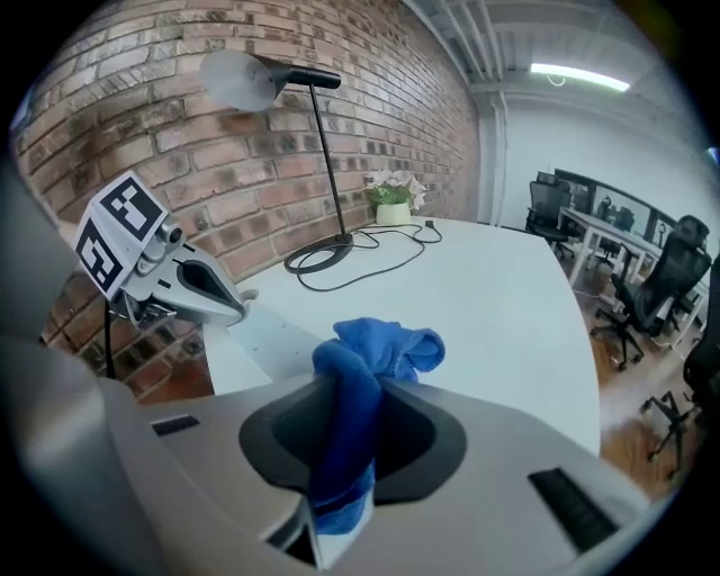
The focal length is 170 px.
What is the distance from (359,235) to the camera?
1.702 ft

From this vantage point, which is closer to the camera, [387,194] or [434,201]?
[387,194]

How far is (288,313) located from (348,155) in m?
0.52

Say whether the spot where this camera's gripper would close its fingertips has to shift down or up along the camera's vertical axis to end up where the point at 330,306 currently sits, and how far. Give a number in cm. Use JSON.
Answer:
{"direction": "up", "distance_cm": 2.4}

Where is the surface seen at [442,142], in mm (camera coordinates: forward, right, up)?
(946, 629, 1071)

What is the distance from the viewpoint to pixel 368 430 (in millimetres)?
82

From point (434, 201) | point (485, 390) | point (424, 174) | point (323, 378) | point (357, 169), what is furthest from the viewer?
point (434, 201)

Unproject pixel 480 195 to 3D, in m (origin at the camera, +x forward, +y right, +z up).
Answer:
(2.611, 2.387, 1.776)

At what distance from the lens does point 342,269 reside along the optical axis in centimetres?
33.8

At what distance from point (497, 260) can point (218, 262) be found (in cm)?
60.3

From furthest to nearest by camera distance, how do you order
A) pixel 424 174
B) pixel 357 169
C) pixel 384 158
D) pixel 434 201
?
pixel 434 201, pixel 424 174, pixel 384 158, pixel 357 169

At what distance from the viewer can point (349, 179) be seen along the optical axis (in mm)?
502

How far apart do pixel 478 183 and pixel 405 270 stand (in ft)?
11.79

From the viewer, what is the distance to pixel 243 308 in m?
0.19

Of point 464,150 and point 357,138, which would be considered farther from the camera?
point 464,150

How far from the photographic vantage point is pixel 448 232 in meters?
0.47

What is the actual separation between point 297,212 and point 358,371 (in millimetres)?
439

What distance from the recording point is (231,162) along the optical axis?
257mm

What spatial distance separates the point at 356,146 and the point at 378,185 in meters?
0.16

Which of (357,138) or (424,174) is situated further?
(424,174)

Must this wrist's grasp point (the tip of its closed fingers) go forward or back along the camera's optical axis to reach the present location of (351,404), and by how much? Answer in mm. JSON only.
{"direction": "back", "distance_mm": 21}

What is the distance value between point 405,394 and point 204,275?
9.30 inches

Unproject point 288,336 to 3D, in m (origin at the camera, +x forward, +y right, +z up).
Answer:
(0.162, -0.071, -0.052)

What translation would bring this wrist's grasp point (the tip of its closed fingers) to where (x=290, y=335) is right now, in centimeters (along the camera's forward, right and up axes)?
(5.7, -6.2, 0.2)

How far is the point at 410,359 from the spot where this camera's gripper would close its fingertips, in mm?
44

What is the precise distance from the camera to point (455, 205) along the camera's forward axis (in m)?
1.48

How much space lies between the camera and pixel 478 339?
0.16 m
